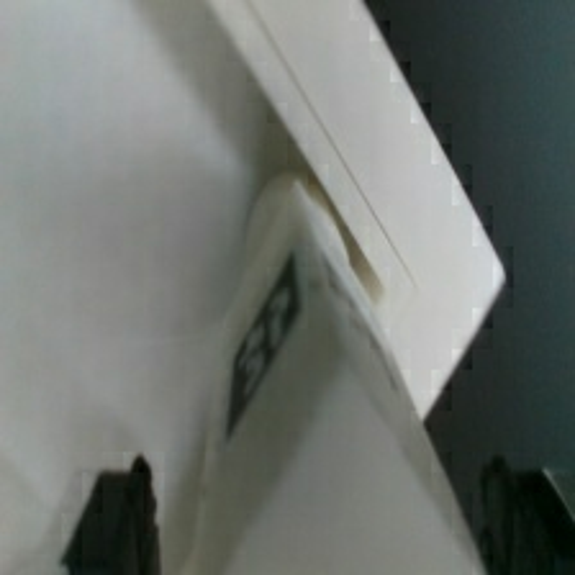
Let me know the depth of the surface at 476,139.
The camera is 5.7 inches from the surface at 476,139.

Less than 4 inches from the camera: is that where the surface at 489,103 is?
No

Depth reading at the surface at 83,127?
Around 5.2 inches.

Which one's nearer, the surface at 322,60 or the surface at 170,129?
The nearer one is the surface at 322,60.

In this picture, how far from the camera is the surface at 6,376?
5.7 inches.

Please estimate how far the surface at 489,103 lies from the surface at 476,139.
Straight line: 0.3 inches.

